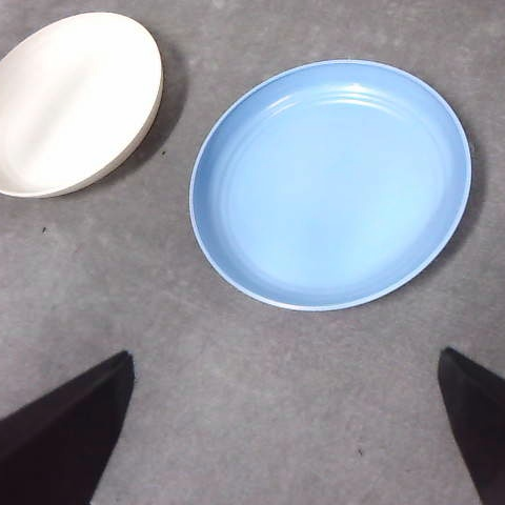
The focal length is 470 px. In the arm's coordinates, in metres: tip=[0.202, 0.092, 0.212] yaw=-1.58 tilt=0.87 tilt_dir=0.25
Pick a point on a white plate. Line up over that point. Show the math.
White plate: pixel (63, 102)
Going straight down, the gripper lands at: (375, 436)
Offset right in the picture: about -0.267 m
Offset up in the picture: about 0.296 m
Picture right, in the arm's axes = (cos(yaw), sin(yaw)) = (cos(-1.58), sin(-1.58)) = (-0.009, -1.000)
Picture up, in the arm's axes = (-sin(yaw), cos(yaw)) = (1.000, -0.009)
Move = offset right * picture right + offset up * picture up = -0.267 * (-0.009, -1.000) + 0.296 * (1.000, -0.009) = (0.298, 0.264) m
Target = tip + move = (0.202, 0.092) + (0.298, 0.264) = (0.500, 0.356) m
Length of the move = sqrt(0.298^2 + 0.264^2) = 0.398 m
Lined up before the move (within 0.02 m)? 0.398 >= 0.02, so no
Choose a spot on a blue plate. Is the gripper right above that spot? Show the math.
Blue plate: pixel (331, 181)
Going straight down, the gripper lands at: (375, 436)
Offset right in the picture: about -0.018 m
Offset up in the picture: about 0.176 m
Picture right, in the arm's axes = (cos(yaw), sin(yaw)) = (cos(-1.58), sin(-1.58)) = (-0.009, -1.000)
Picture up, in the arm's axes = (-sin(yaw), cos(yaw)) = (1.000, -0.009)
Move = offset right * picture right + offset up * picture up = -0.018 * (-0.009, -1.000) + 0.176 * (1.000, -0.009) = (0.176, 0.016) m
Target = tip + move = (0.202, 0.092) + (0.176, 0.016) = (0.378, 0.108) m
Length of the move = sqrt(0.176^2 + 0.016^2) = 0.177 m
Lined up (within 0.02 m)? 0.177 >= 0.02, so no
